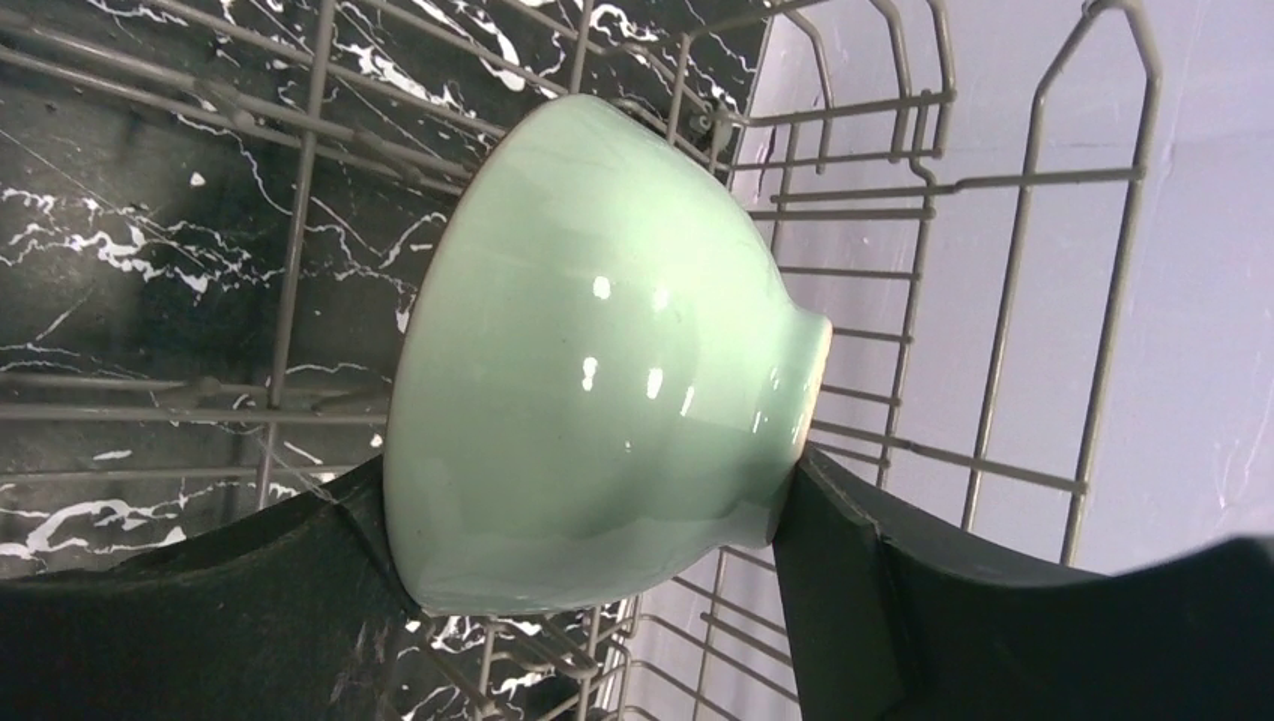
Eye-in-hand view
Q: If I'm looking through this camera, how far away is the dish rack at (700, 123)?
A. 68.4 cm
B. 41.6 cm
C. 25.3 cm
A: B
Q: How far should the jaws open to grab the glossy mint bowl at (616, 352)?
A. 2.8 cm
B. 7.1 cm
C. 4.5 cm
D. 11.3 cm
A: B
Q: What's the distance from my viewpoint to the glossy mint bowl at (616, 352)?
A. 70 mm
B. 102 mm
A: B
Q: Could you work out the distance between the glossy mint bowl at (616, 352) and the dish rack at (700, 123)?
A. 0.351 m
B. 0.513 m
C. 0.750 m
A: A
